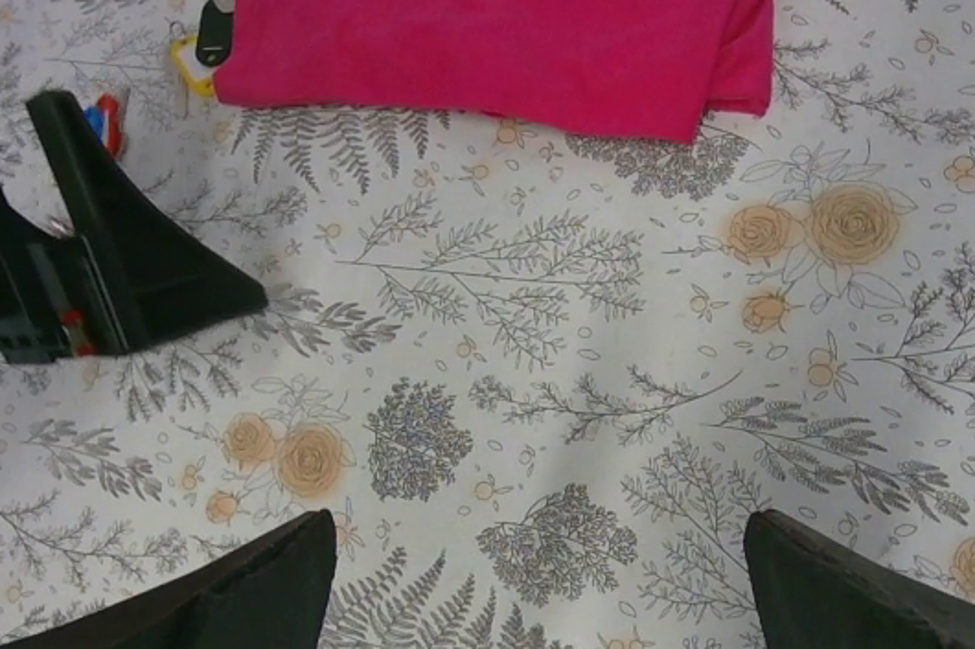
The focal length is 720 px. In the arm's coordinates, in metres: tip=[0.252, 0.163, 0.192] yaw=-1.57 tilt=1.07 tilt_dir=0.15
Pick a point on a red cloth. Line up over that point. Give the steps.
Red cloth: at (595, 59)
Going straight down, the gripper lands at: (653, 547)
Gap right in the image ~ -0.020 m
Gap up in the image ~ 0.237 m
Image right, in the arm's axes = (cos(yaw), sin(yaw)) = (cos(-1.57), sin(-1.57)) = (0.001, -1.000)
Image up, in the arm's axes = (-sin(yaw), cos(yaw)) = (1.000, 0.001)
Move = gap right * image right + gap up * image up = -0.020 * (0.001, -1.000) + 0.237 * (1.000, 0.001) = (0.237, 0.020) m
Goal = tip + move = (0.252, 0.163) + (0.237, 0.020) = (0.489, 0.183) m
Distance to move = sqrt(0.237**2 + 0.020**2) = 0.238 m
Lined up already (within 0.02 m)? 0.238 >= 0.02, so no
